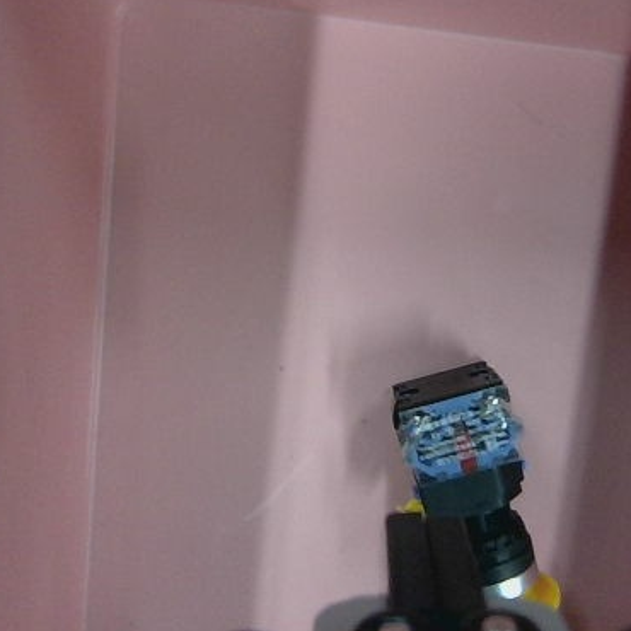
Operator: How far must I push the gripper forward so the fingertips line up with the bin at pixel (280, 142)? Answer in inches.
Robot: Approx. 3.7 in.
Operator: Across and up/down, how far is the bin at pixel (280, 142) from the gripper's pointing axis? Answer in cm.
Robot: Left: 3.9 cm, up: 9.1 cm.
